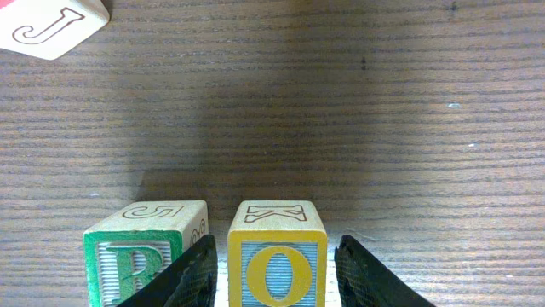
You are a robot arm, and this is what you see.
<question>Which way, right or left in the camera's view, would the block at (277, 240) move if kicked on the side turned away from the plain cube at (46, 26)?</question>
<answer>left</answer>
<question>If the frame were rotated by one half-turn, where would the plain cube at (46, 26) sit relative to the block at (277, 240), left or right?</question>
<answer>right</answer>
